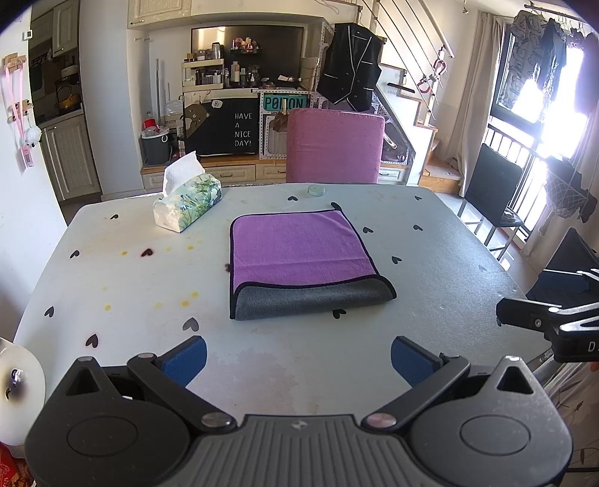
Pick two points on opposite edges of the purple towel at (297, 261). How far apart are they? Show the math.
Actual span ≈ 29.2 cm
Edge pixels: (230, 268), (367, 254)
Apparent span = √((367 − 230)² + (268 − 254)²) = 138 px
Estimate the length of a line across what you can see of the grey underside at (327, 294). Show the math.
Actual span ≈ 27.7 cm
Edge pixels: (236, 303), (389, 288)
Apparent span = √((389 − 236)² + (303 − 288)²) = 154 px
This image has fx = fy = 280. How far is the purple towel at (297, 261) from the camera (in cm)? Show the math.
Distance from the camera = focal length × actual span ÷ apparent span = 280 × 29.2 ÷ 138 = 59.2 cm
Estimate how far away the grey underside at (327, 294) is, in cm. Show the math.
Distance from the camera = focal length × actual span ÷ apparent span = 280 × 27.7 ÷ 154 = 50.4 cm
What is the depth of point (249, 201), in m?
0.73
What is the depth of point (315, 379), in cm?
39.2
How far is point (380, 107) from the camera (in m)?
1.94
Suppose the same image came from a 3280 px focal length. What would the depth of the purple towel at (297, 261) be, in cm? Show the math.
Distance from the camera = focal length × actual span ÷ apparent span = 3280 × 29.2 ÷ 138 = 694.0 cm
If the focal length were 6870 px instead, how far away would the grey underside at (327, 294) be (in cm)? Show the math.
Distance from the camera = focal length × actual span ÷ apparent span = 6870 × 27.7 ÷ 154 = 1235.7 cm
